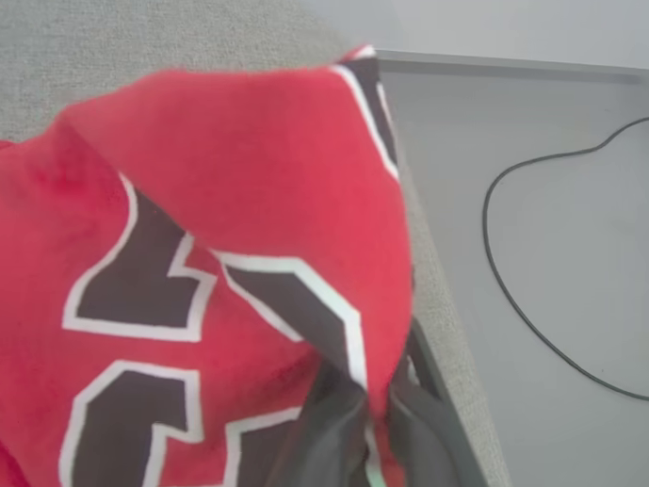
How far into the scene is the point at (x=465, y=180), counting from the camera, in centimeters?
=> 68.8
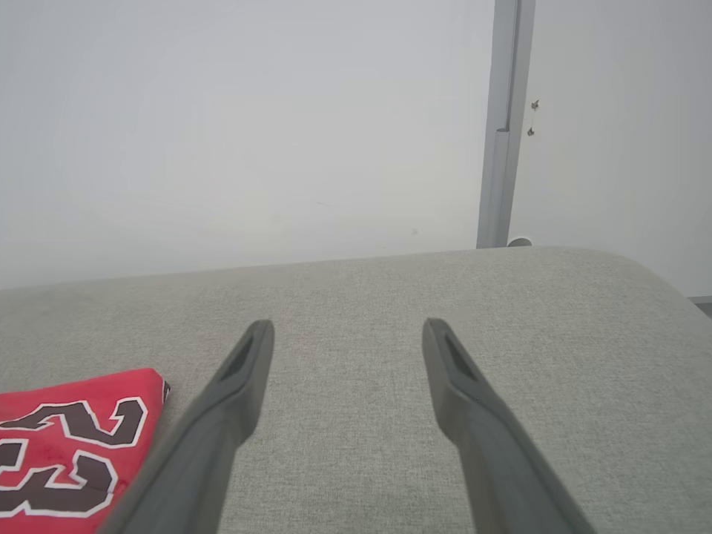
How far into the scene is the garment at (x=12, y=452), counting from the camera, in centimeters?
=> 18.8
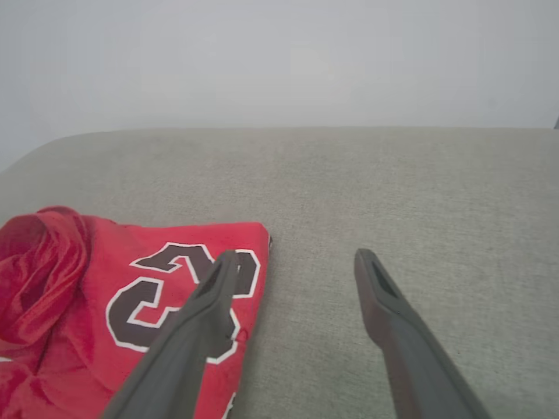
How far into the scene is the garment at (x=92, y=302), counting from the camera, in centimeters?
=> 18.4
